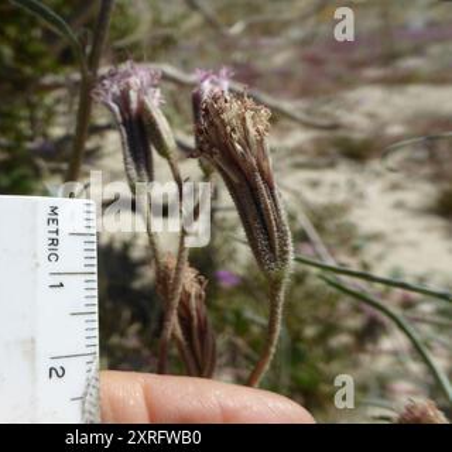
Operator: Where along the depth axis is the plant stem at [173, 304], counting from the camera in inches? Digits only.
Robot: 4.4
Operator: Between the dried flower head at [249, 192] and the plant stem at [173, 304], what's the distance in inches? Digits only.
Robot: 0.7
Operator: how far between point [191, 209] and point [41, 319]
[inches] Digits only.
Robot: 1.0
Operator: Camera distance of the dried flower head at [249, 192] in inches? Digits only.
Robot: 4.1
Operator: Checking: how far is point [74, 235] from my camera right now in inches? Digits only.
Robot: 4.2
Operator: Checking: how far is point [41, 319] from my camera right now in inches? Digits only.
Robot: 4.0
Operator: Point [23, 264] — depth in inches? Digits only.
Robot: 4.0
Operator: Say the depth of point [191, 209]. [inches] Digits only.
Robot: 4.4
